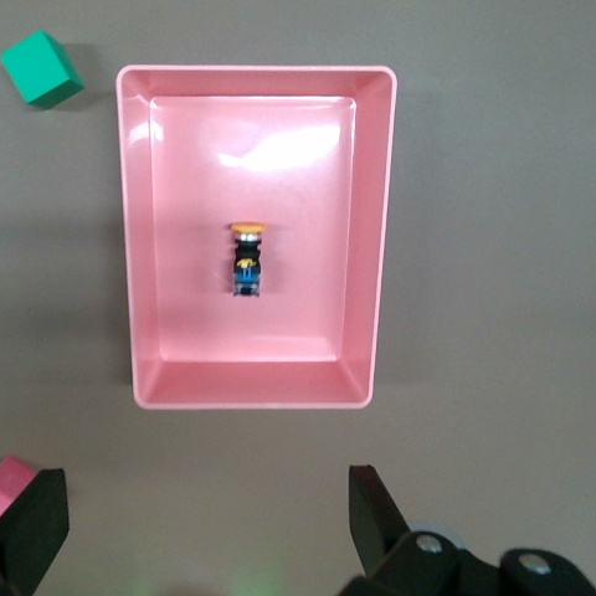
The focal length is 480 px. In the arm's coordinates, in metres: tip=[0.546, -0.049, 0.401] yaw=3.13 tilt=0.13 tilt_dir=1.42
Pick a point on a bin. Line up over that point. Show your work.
Bin: pixel (138, 248)
Going straight down, the gripper lands at: (232, 272)
Offset right in the picture ≈ -0.093 m
Offset up in the picture ≈ 0.031 m
Picture right, in the arm's axes = (cos(yaw), sin(yaw)) = (cos(3.13), sin(3.13)) = (-1.000, 0.012)
Picture up, in the arm's axes = (-sin(yaw), cos(yaw)) = (-0.012, -1.000)
Move = offset right × picture right + offset up × picture up = -0.093 × (-1.000, 0.012) + 0.031 × (-0.012, -1.000) = (0.093, -0.032) m
Goal = tip + move = (0.546, -0.049) + (0.093, -0.032) = (0.639, -0.081) m
Distance to move = √(0.093² + (-0.032)²) = 0.098 m
Lined up before moving (within 0.02 m)? 0.098 ≥ 0.02, so no
